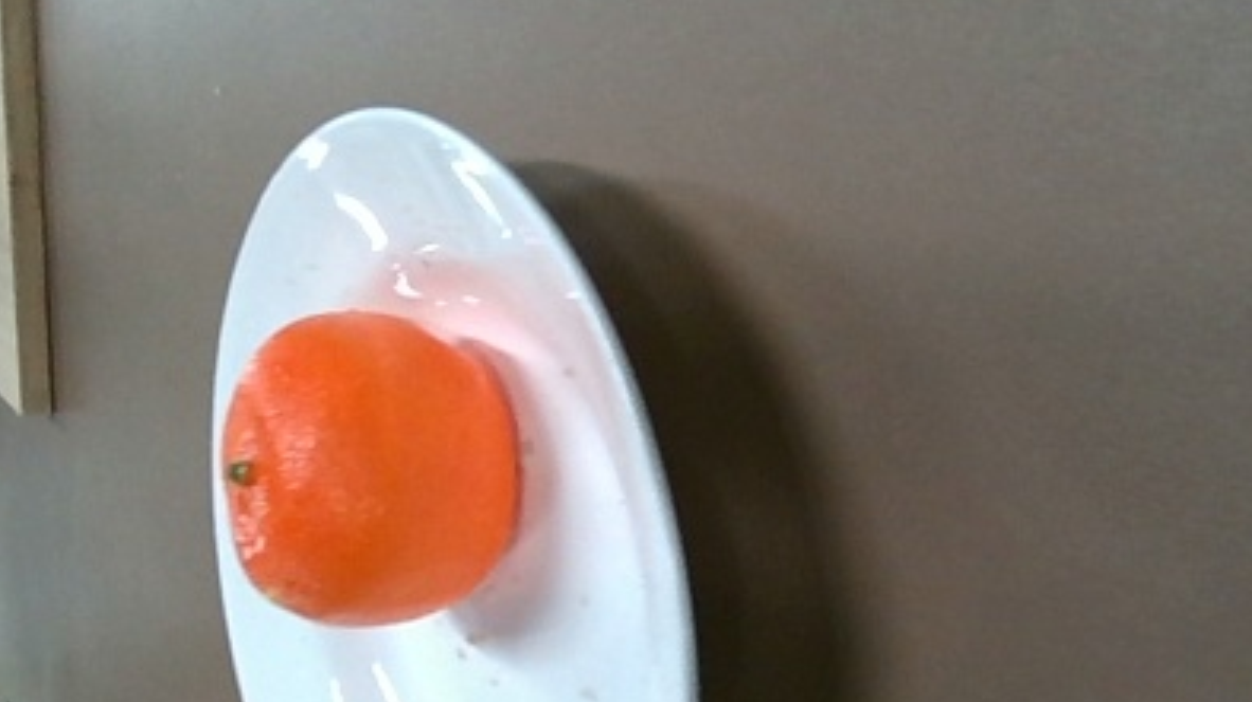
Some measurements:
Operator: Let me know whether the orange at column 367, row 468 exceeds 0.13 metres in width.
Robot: No.
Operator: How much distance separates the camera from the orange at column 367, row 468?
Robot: 10.2 inches.
